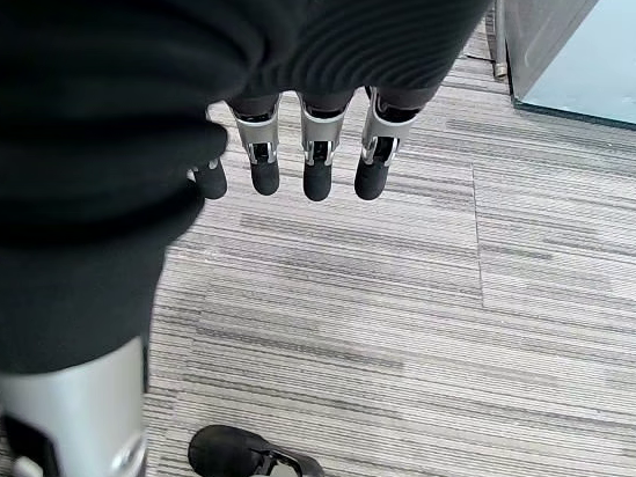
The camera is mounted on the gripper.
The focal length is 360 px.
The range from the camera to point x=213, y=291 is 56.8 centimetres.
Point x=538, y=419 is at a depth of 53.5 centimetres.
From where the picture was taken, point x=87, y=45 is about 4.0 centimetres away.
